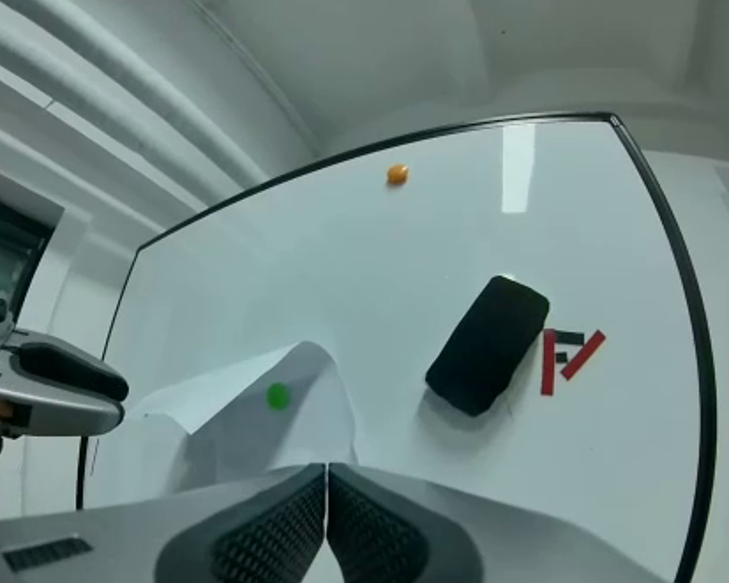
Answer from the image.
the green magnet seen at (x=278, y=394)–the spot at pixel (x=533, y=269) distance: 30.4 centimeters.
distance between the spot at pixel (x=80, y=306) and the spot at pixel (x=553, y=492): 126.0 centimeters.
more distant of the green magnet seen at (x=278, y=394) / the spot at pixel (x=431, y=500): The green magnet seen at (x=278, y=394).
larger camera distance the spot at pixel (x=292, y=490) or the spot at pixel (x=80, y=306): The spot at pixel (x=80, y=306).
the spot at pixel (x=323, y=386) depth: 27.1 centimeters.
